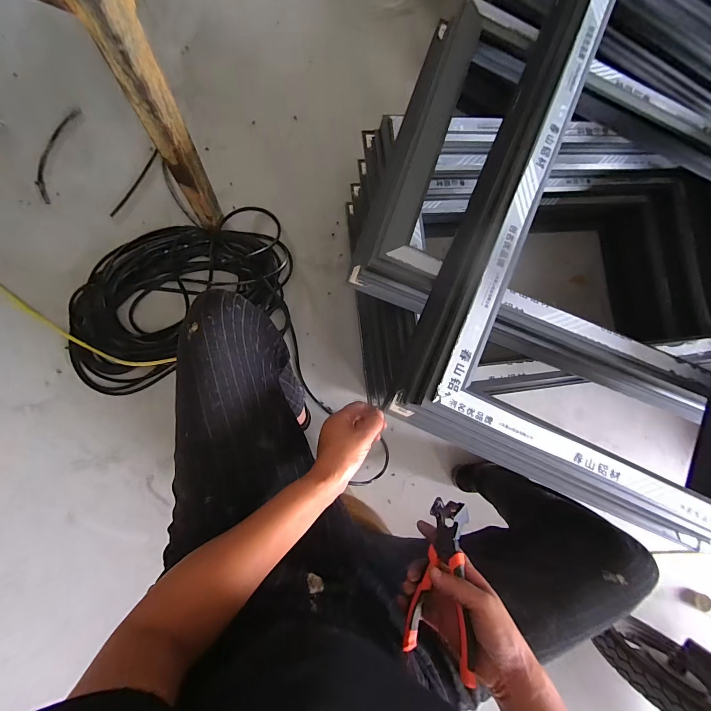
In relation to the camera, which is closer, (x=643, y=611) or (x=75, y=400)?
(x=75, y=400)

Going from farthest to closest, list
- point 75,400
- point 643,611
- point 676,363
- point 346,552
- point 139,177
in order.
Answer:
point 643,611 → point 139,177 → point 75,400 → point 676,363 → point 346,552

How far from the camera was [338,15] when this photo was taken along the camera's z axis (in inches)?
39.97

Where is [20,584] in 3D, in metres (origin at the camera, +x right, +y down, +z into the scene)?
(-0.776, 0.530, 0.777)

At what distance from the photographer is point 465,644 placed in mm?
356

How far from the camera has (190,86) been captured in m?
0.91

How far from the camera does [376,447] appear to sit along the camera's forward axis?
931 mm

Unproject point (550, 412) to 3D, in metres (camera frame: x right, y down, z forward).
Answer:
(0.577, 0.171, 1.022)

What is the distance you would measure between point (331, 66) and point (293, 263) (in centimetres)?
60.9

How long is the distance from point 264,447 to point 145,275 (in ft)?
2.25

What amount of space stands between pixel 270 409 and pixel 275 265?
0.58 metres

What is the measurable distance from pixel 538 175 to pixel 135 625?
2.155ft

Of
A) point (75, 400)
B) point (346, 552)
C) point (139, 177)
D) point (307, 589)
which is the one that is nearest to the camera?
point (307, 589)

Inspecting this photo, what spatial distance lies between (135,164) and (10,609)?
1115 mm

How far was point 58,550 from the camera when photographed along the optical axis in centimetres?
80.6

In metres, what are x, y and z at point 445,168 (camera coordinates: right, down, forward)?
(0.183, -0.382, 0.699)

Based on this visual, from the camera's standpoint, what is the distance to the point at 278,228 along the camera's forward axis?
93.6 centimetres

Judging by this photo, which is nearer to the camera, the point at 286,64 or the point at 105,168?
the point at 105,168

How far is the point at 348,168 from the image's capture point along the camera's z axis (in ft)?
3.27

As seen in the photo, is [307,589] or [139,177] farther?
[139,177]

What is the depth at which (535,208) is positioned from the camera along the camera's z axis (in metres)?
0.45

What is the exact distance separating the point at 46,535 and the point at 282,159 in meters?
1.14

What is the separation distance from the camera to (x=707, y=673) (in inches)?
31.17
